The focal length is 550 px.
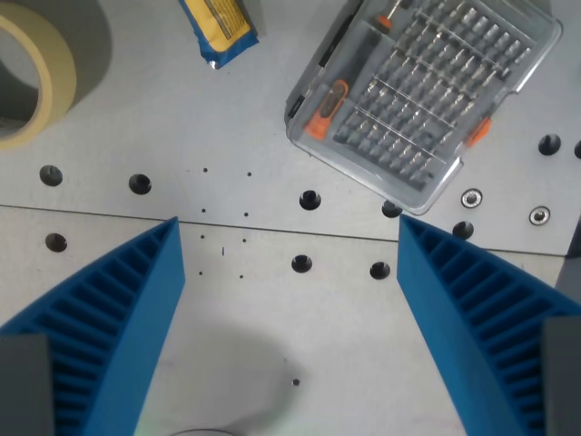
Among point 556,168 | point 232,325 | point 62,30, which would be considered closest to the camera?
point 62,30

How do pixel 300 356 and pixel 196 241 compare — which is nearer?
pixel 196 241

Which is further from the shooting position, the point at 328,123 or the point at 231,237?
the point at 231,237

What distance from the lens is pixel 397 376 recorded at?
1.744ft

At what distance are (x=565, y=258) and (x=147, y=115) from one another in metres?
0.373

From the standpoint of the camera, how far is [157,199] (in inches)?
17.96

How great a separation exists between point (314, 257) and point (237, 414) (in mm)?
192

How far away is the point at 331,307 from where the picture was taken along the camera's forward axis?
0.500m

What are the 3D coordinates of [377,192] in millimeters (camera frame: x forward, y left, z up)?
(440, -67, 25)

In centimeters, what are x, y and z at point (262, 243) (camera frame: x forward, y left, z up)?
(47.3, 2.6, -1.7)

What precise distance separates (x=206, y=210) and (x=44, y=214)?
133 mm

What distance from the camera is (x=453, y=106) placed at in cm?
40.9

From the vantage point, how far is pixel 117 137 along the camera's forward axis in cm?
43.4

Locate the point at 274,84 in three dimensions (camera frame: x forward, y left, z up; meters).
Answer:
(0.419, 0.014, 0.106)

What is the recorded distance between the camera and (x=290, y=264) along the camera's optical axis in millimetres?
482

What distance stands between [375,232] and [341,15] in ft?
0.580

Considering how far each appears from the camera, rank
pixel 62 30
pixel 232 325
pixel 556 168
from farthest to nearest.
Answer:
pixel 232 325
pixel 556 168
pixel 62 30

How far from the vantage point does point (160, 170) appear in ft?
1.463

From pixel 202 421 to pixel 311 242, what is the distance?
22.5cm

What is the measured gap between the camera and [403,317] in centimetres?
50.5

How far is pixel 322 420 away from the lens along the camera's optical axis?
1.818 feet

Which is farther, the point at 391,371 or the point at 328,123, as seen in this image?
the point at 391,371

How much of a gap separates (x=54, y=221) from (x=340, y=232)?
24.0cm
